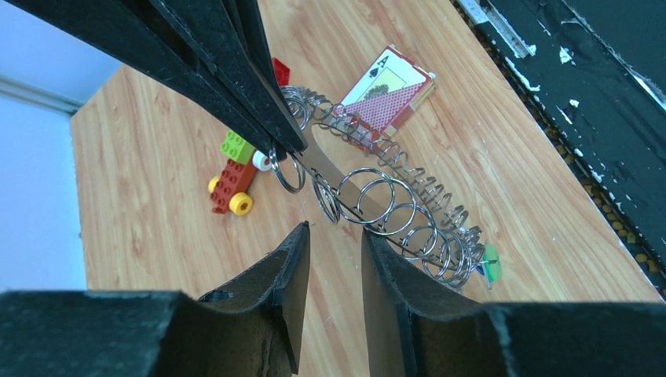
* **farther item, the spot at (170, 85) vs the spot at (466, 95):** the spot at (466, 95)
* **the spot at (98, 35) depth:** 9 centimeters
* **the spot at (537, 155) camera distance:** 29 centimeters
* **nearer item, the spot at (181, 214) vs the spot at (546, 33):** the spot at (546, 33)
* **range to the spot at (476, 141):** 31 centimeters
